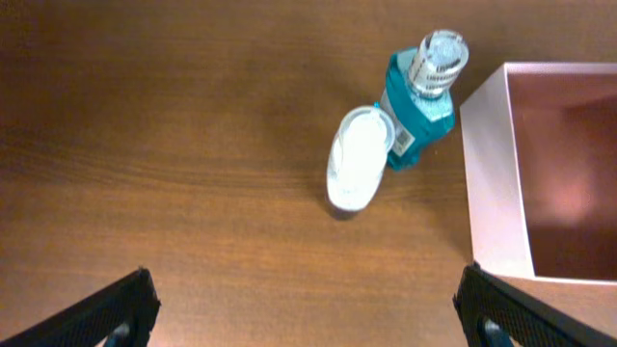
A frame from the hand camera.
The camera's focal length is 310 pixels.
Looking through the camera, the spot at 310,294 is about 333 millimeters away.
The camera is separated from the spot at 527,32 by 401 millimeters.
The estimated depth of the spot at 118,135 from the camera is 383 millimeters.
